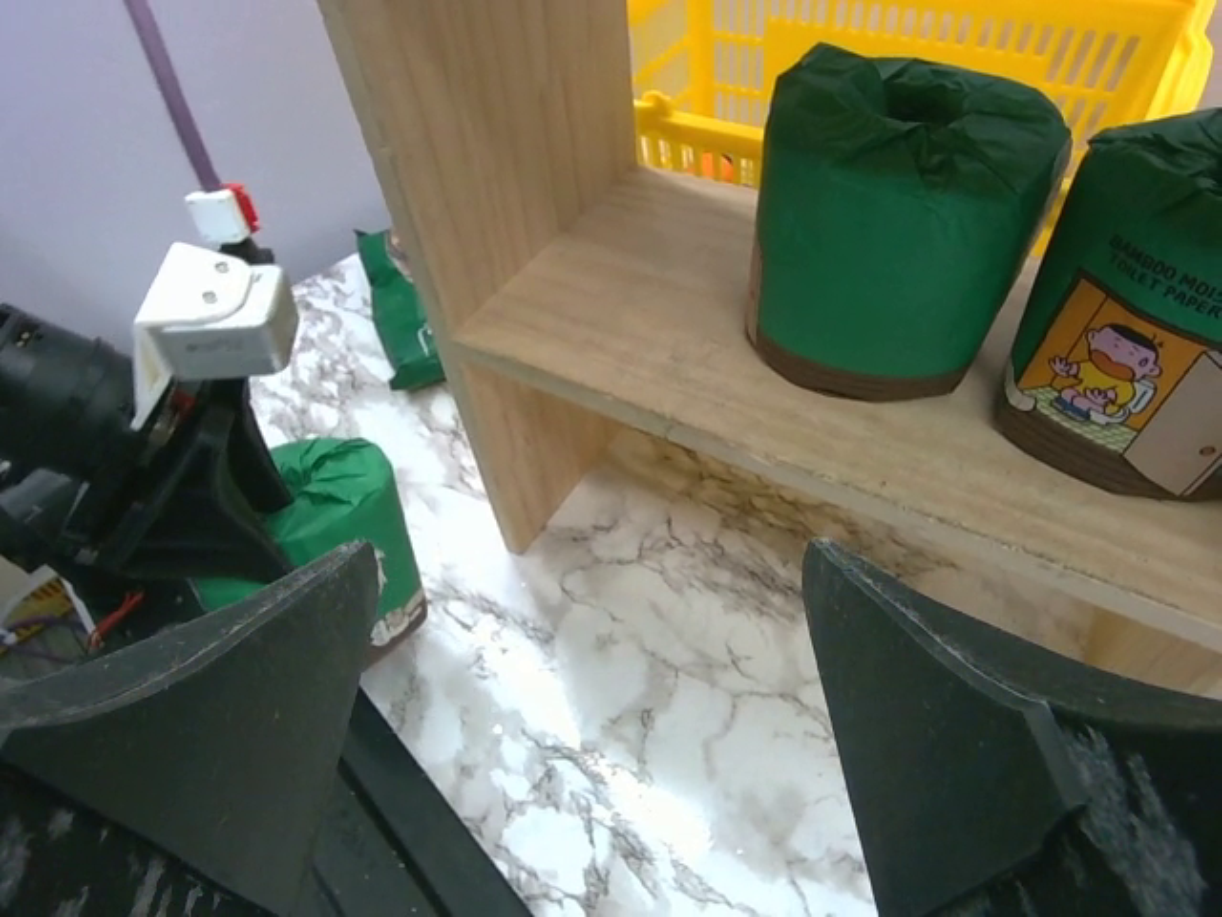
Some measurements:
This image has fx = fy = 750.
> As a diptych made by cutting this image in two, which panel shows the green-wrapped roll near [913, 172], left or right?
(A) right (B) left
(A) right
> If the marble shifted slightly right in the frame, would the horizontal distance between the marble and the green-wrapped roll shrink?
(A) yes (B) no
(A) yes
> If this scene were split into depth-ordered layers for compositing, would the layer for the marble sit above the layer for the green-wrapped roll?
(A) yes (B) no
(B) no
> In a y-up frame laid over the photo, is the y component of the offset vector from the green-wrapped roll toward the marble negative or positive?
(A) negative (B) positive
(A) negative
